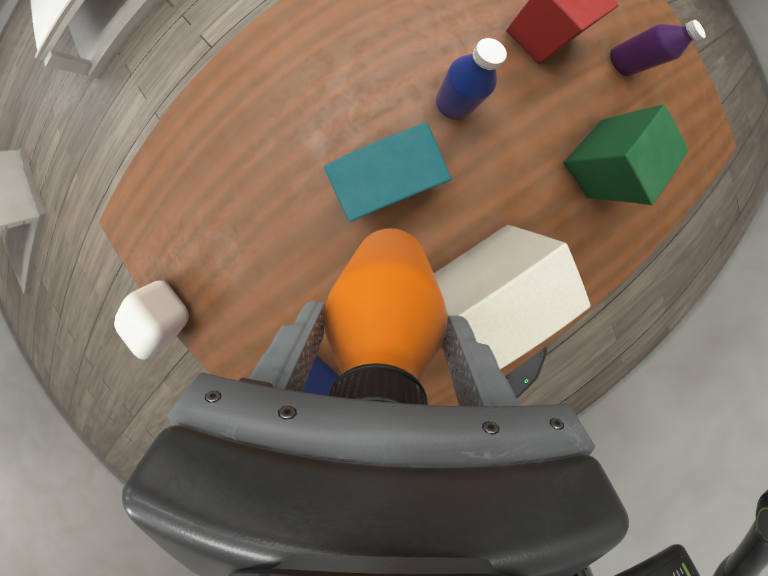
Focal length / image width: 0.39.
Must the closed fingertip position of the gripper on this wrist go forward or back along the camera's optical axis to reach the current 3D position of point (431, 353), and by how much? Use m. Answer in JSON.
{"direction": "back", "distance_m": 0.033}

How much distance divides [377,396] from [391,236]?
16.6 cm

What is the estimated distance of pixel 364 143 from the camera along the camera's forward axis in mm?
460

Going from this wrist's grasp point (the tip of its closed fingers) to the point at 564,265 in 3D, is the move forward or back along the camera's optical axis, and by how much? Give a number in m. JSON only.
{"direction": "forward", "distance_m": 0.149}

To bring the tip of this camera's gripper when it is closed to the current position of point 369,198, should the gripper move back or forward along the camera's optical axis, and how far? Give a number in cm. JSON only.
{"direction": "forward", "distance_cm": 19.2}

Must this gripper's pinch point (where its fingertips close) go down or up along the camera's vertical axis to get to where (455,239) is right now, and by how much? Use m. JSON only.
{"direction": "up", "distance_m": 0.104}

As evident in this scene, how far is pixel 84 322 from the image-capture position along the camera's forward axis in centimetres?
150.1

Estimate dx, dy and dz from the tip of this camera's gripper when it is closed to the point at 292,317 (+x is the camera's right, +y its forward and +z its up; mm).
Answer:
(-177, 395, -37)

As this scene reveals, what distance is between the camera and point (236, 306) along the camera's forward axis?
0.56 metres

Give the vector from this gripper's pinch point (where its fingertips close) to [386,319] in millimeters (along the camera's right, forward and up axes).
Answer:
(0, -43, 8)

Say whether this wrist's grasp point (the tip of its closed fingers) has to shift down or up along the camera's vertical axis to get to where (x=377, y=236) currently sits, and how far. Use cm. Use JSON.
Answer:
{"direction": "up", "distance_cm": 6.1}

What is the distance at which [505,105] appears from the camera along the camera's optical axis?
16.87 inches

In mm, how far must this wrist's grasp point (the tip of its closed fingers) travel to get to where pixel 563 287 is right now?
268

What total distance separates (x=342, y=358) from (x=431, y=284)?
6.0 centimetres

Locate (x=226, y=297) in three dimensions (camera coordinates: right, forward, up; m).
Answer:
(-0.318, 0.550, -0.019)

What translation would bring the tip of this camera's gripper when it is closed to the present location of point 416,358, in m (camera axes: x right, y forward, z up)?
(0.012, -0.049, -0.007)

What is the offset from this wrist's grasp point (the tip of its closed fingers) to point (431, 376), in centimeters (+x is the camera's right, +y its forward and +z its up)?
(9.6, 42.7, -16.0)

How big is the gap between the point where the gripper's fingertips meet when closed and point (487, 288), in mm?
220

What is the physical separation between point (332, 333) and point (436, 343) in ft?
0.16

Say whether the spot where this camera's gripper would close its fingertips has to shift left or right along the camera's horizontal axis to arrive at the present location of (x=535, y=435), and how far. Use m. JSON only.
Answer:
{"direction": "right", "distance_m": 0.038}
